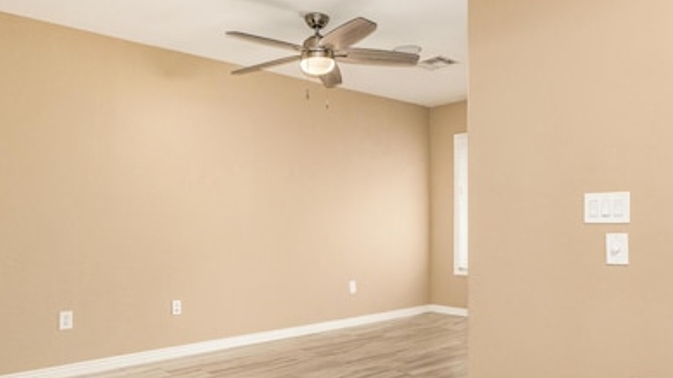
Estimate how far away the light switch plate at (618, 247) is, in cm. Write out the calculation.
Edges: (617, 232), (617, 265)
Physical span: about 13.9 cm
Span in pixels = 265 - 232 = 33 px
Focal length: about 530 px
Depth = focal length * physical span / span in pixels = 530 * 13.9 / 33 = 223.2 cm
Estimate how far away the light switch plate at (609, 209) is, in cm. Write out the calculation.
Edges: (583, 207), (630, 207)
Physical span: about 19.9 cm
Span in pixels = 630 - 583 = 47 px
Depth = focal length * physical span / span in pixels = 530 * 19.9 / 47 = 224.4 cm
